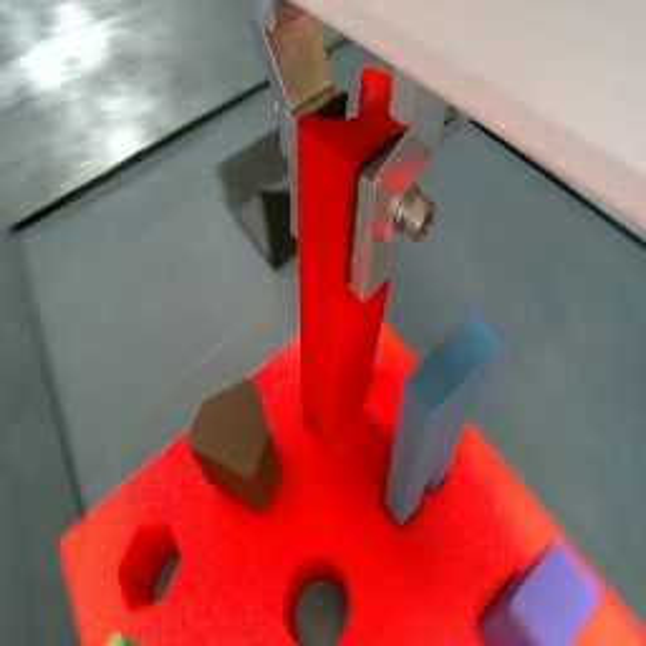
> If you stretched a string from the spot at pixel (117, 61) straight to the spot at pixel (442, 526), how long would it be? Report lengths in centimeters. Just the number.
50.9
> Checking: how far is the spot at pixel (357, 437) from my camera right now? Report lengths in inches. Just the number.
9.8
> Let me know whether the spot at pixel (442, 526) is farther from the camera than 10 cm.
Yes
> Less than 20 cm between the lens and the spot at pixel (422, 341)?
No
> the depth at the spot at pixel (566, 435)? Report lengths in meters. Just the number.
0.294
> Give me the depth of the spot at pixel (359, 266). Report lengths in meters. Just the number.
0.134
